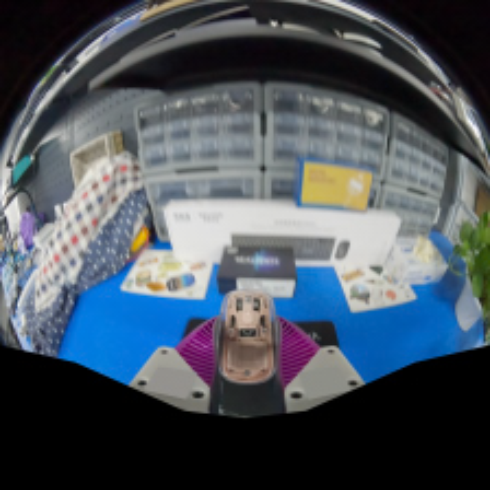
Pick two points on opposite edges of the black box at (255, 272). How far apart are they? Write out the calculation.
Physical span ≈ 13.8 cm
Edge pixels: (219, 272), (294, 272)
Span in the image = 294 − 219 = 75 px
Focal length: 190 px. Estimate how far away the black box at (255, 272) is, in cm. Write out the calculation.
Distance = focal length × physical span ÷ span in the image = 190 × 13.8 ÷ 75 = 35.0 cm
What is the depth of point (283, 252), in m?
0.385
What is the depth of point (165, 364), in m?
0.079
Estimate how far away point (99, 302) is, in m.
0.330
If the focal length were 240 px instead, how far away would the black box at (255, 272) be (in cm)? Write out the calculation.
Distance = focal length × physical span ÷ span in the image = 240 × 13.8 ÷ 75 = 44.2 cm
